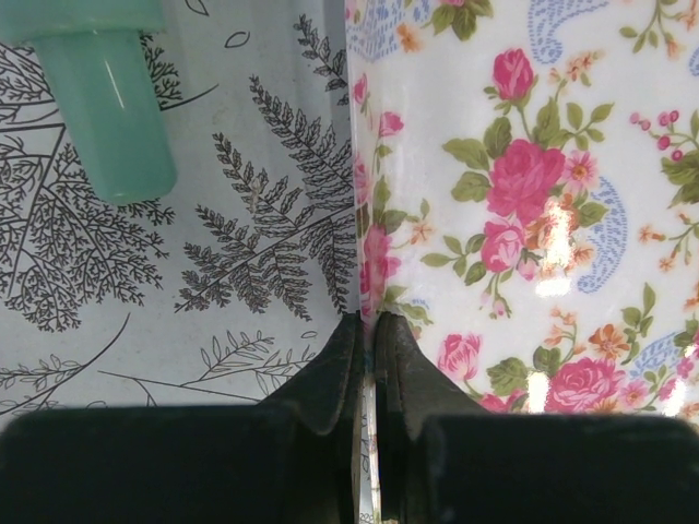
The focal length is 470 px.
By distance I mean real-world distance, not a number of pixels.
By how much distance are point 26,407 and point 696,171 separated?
0.226m

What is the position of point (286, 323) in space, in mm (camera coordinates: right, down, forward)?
(-20, 20, 152)

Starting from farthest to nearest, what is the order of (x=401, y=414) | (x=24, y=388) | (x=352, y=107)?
(x=24, y=388), (x=352, y=107), (x=401, y=414)

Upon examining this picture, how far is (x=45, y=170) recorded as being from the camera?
129 mm

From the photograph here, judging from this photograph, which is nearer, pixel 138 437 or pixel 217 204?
pixel 138 437

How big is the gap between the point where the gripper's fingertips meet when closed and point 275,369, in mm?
37

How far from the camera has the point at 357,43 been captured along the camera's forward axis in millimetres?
122

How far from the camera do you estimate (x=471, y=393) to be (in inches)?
6.50

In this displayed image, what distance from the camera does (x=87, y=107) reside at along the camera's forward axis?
103mm

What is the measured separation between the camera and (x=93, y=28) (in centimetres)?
9.5

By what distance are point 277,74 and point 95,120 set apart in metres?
0.046

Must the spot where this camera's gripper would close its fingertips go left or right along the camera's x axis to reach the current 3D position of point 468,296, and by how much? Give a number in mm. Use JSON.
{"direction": "right", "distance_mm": 30}

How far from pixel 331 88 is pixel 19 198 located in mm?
88

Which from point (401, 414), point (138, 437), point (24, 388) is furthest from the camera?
point (24, 388)

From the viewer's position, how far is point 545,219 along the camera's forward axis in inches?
5.70

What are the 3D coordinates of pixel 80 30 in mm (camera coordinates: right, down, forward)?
(-51, -44, 93)

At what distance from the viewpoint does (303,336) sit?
0.154 metres

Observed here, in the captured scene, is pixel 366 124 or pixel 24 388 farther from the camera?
pixel 24 388

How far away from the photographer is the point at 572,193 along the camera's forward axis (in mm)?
143

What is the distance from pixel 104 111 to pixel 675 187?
16.4 cm

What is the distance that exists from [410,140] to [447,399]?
0.261 feet

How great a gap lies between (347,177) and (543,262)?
7.0cm

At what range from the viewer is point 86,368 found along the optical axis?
0.149 meters

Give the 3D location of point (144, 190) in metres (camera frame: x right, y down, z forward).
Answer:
(-0.048, -0.017, 0.114)

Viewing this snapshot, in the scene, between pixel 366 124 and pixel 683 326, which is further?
pixel 683 326

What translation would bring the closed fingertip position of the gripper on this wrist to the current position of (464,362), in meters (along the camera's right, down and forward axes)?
(0.031, 0.015, 0.011)

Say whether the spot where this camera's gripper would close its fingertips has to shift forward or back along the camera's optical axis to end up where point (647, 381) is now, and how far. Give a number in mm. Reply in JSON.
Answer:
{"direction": "forward", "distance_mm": 24}
